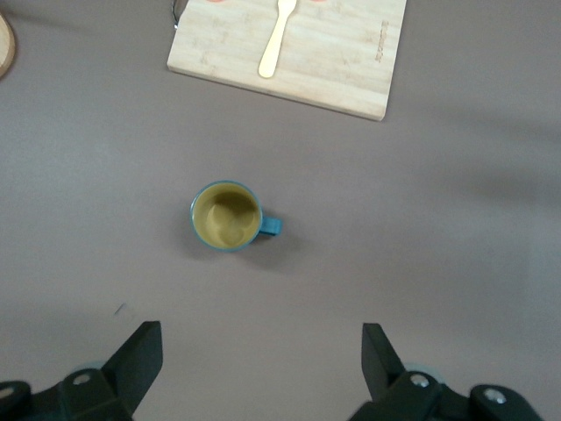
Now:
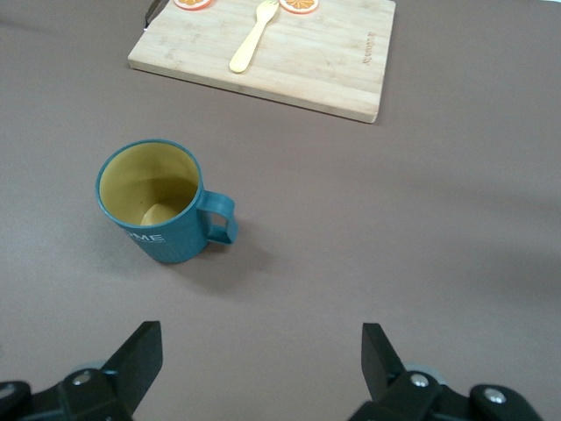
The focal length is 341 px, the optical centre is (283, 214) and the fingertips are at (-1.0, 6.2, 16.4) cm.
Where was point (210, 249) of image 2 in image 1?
[260, 238]
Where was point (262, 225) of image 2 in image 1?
[297, 217]
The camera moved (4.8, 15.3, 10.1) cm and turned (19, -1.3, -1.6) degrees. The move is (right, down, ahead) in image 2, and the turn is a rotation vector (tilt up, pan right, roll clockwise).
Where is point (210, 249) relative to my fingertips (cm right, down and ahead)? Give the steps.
In image 1: (260, 238)
Lens distortion: small
With the camera's turn undone = (260, 238) rotated by (-19, 1.3, 1.6) degrees = (264, 358)
Shift in y = 358 − 249 = 109 px
Pixels from centre = 358 − 214 = 144 px
Depth = (focal length × move down − pixels from centre × move ahead) / shift = (341 × 15.3 − 144 × 10.1) / 109 = (5217.3 − 1454.4) / 109 = 3762.9 / 109 = 34.5 cm
Right of the camera = (x − centre x) × depth / focal length = (210 − 283) × 34.5 / 341 = -7.4 cm
Down from the camera = (y − centre y) × depth / focal length = (249 − 214) × 34.5 / 341 = 3.5 cm
Offset = (right, down, depth) − fingertips = (-7.4, 3.5, 34.5) − (-1.0, 6.2, 16.4) = (-6.4, -2.7, 18.1) cm
Would the fingertips close on that exact spot? no
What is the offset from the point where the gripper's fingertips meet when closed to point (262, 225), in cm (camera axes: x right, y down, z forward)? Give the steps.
In image 1: (297, 217)
Lens distortion: small
With the camera's turn undone = (297, 217) rotated by (-19, 1.3, 1.6) degrees = (304, 335)
Shift in y = 335 − 225 = 110 px
Pixels from centre = 335 − 214 = 121 px
Depth = (focal length × move down − pixels from centre × move ahead) / shift = (341 × 15.3 − 121 × 10.1) / 110 = (5217.3 − 1222.1) / 110 = 3995.2 / 110 = 36.3 cm
Right of the camera = (x − centre x) × depth / focal length = (262 − 283) × 36.3 / 341 = -2.2 cm
Down from the camera = (y − centre y) × depth / focal length = (225 − 214) × 36.3 / 341 = 1.2 cm
Offset = (right, down, depth) − fingertips = (-2.2, 1.2, 36.3) − (-1.0, 6.2, 16.4) = (-1.2, -5.0, 19.9) cm
Would the fingertips close on that exact spot? no
